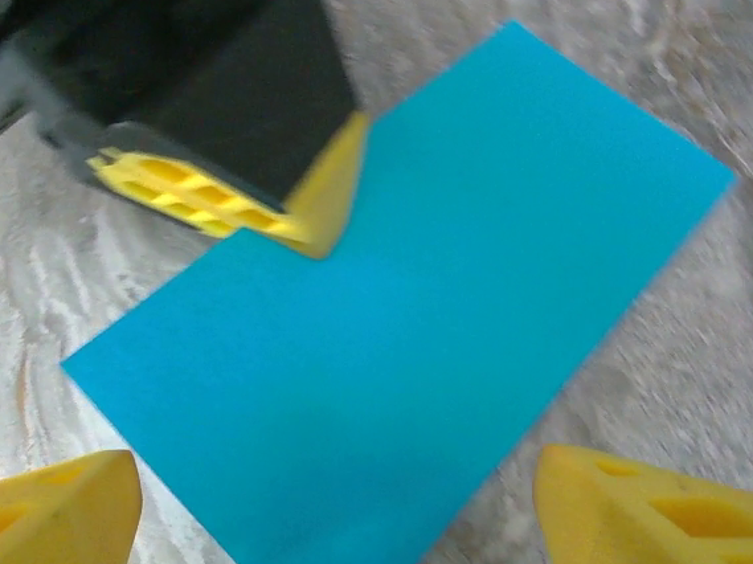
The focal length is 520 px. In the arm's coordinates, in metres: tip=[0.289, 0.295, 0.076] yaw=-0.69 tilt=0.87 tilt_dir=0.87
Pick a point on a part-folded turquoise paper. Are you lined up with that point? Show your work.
Part-folded turquoise paper: pixel (323, 405)
Spot straight below the gripper: (337, 483)
Gap right in the image ≈ -0.003 m
Gap up in the image ≈ 0.018 m
Image right, in the arm's axes = (cos(yaw), sin(yaw)) = (cos(-0.69), sin(-0.69)) = (0.771, -0.637)
Image up, in the arm's axes = (-sin(yaw), cos(yaw)) = (0.637, 0.771)
Move = gap right * image right + gap up * image up = -0.003 * (0.771, -0.637) + 0.018 * (0.637, 0.771) = (0.009, 0.016) m
Goal = tip + move = (0.289, 0.295) + (0.009, 0.016) = (0.298, 0.311) m
Length of the move = sqrt(0.009^2 + 0.016^2) = 0.018 m
Lined up (within 0.02 m)? 0.018 < 0.02, so yes
